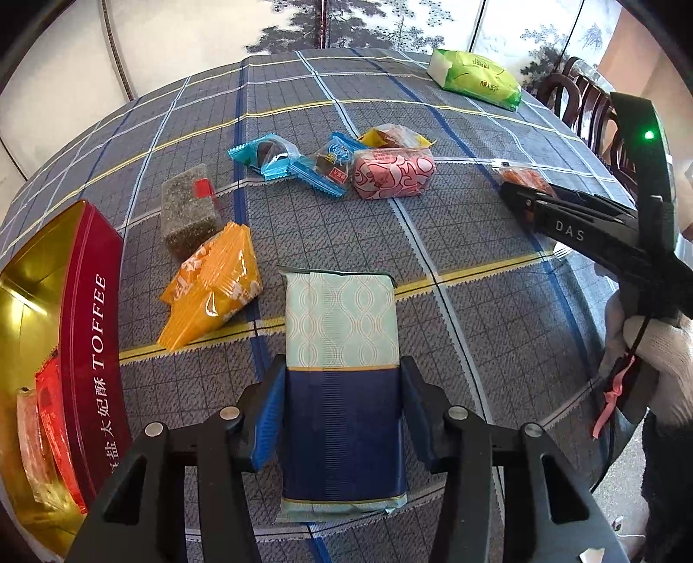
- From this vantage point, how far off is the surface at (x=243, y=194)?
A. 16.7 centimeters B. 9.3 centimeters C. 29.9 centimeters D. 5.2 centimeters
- A
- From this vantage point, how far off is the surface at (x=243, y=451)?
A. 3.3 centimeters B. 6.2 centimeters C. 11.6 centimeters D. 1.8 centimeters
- B
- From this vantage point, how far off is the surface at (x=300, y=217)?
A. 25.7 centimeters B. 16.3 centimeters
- B
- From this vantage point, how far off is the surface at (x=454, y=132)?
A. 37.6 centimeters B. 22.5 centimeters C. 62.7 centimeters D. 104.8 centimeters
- B
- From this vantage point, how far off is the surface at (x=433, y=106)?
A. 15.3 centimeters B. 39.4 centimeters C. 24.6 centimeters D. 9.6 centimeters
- C
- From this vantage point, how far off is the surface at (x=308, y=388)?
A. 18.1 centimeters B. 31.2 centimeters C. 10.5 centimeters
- C
